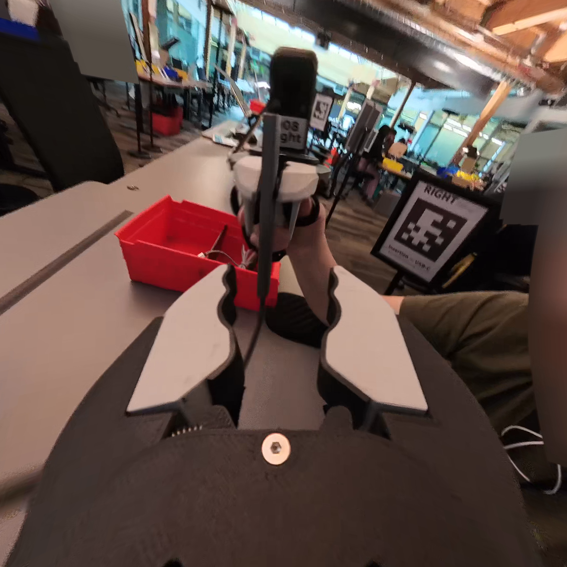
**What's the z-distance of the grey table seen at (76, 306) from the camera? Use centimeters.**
The depth is 38.2 cm.

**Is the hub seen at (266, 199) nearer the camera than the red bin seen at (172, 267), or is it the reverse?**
The hub, by the look of it.

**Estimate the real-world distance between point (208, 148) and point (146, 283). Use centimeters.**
~138.9 cm

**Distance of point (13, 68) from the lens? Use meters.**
About 0.616 m.

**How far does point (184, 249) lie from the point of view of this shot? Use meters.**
Around 0.588 m.

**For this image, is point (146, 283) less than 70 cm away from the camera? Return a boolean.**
true

